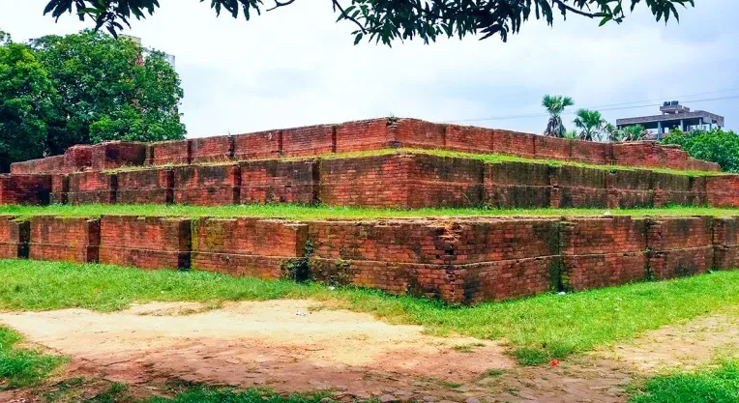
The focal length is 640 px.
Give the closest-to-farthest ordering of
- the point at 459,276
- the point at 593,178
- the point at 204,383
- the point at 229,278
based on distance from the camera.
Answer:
the point at 204,383, the point at 459,276, the point at 229,278, the point at 593,178

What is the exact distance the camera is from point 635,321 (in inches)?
260

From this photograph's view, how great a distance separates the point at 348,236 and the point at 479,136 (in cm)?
512

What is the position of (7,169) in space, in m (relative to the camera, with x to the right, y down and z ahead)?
(-13.47, -1.19, 23.91)

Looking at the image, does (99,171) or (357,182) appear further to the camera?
(99,171)

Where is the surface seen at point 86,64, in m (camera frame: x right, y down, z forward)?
(-11.32, -5.50, 25.72)

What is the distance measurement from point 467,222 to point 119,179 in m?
10.3

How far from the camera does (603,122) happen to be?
35.1m

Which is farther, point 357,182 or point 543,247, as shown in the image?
point 357,182

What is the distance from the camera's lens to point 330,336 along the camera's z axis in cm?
594

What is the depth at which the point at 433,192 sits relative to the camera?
958 cm

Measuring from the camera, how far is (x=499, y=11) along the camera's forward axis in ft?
12.4

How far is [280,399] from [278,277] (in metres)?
4.71

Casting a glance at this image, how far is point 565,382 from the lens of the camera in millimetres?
4618

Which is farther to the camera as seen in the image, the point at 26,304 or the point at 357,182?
the point at 357,182

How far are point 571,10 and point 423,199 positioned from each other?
598 cm

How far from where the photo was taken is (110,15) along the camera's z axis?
3.36 meters

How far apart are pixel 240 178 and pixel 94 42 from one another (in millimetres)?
17493

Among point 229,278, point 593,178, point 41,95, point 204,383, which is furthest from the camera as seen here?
point 41,95

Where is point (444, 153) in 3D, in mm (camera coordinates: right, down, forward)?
(1247, -804, 10678)

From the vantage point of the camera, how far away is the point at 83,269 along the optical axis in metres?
10.6

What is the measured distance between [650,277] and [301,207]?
18.4ft

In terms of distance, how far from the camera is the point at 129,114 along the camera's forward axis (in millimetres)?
25486
